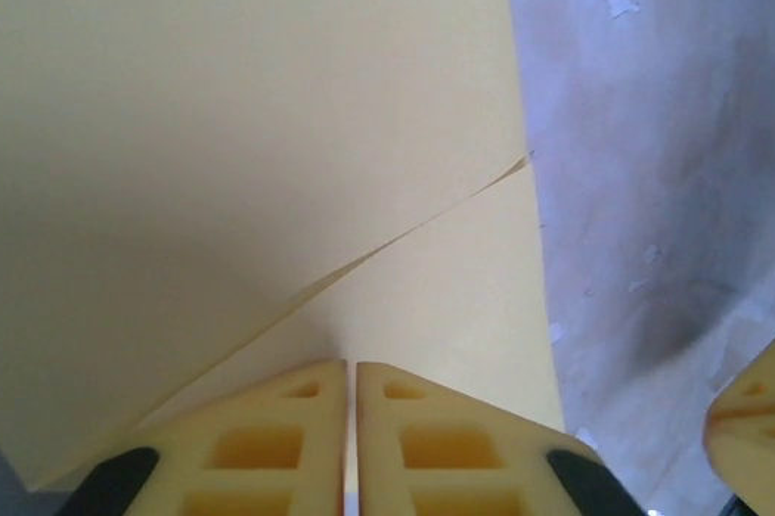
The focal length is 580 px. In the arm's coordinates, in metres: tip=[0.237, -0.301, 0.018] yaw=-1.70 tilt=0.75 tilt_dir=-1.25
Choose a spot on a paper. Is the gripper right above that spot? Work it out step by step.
Paper: pixel (210, 42)
Spot straight below the gripper: (335, 380)
Error right in the picture ≈ -0.021 m
Error up in the picture ≈ 0.054 m
Picture right, in the arm's axes = (cos(yaw), sin(yaw)) = (cos(-1.70), sin(-1.70)) = (-0.129, -0.992)
Picture up, in the arm's axes = (-sin(yaw), cos(yaw)) = (0.992, -0.129)
Move = error right · picture right + error up · picture up = -0.021 · (-0.129, -0.992) + 0.054 · (0.992, -0.129) = (0.056, 0.014) m
Target = tip + move = (0.237, -0.301) + (0.056, 0.014) = (0.293, -0.287) m
Distance to move = √(0.056² + 0.014²) = 0.058 m
Lined up (within 0.02 m)? 0.058 ≥ 0.02, so no
